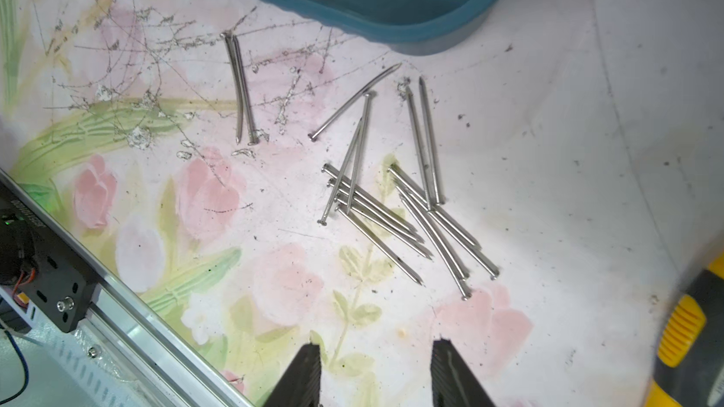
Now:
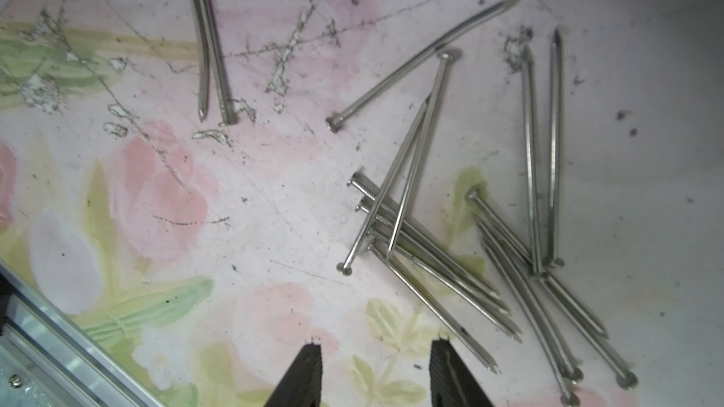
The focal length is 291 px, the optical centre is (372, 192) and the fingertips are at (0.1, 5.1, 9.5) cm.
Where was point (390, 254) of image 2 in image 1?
[350, 212]
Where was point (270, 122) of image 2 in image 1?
[277, 140]
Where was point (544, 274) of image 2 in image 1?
[435, 210]
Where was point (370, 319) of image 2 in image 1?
[342, 261]
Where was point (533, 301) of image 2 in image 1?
[434, 231]
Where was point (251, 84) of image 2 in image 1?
[266, 120]
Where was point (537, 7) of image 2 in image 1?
[410, 67]
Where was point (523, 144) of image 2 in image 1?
[414, 138]
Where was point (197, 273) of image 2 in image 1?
[230, 245]
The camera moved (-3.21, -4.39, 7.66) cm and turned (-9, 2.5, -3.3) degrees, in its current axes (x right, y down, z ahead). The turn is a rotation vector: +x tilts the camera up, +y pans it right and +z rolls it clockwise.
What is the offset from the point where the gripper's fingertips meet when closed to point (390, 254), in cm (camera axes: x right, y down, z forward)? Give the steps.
Same point in image 1: (350, 212)
Lens distortion: small
With the camera's turn undone = (350, 212) rotated by (9, -2.5, 3.3) degrees = (337, 165)
Disparity in y = 165 - 254 = -89 px
Pixels from centre = 165 - 192 = -27 px
Depth = (focal length * move down - pixels from centre * move ahead) / disparity = (291 * (-4.39) - (-27) * 7.66) / (-89) = (-1277.49 - (-206.82)) / (-89) = -1070.67 / (-89) = 12.0 cm
Right of the camera ≈ 0.8 cm
Down from the camera ≈ 2.4 cm
Offset = (right, down, depth) - fingertips = (0.8, 2.4, 12.0) - (0.1, 5.1, 9.5) = (0.7, -2.7, 2.5) cm
Would closing now pinch that exact spot? no
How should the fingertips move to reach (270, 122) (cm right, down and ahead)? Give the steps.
Same point in image 1: (277, 140)
Lens distortion: small
With the camera's turn undone = (277, 140) rotated by (9, -2.5, 3.3) degrees = (263, 84)
Disparity in y = 84 - 122 = -38 px
Pixels from centre = 84 - 192 = -108 px
Depth = (focal length * move down - pixels from centre * move ahead) / disparity = (291 * (-4.39) - (-108) * 7.66) / (-38) = (-1277.49 - (-827.28)) / (-38) = -450.21 / (-38) = 11.8 cm
Right of the camera ≈ -4.2 cm
Down from the camera ≈ -2.7 cm
Offset = (right, down, depth) - fingertips = (-4.2, -2.7, 11.8) - (0.1, 5.1, 9.5) = (-4.3, -7.8, 2.3) cm
Would closing now pinch that exact spot? no
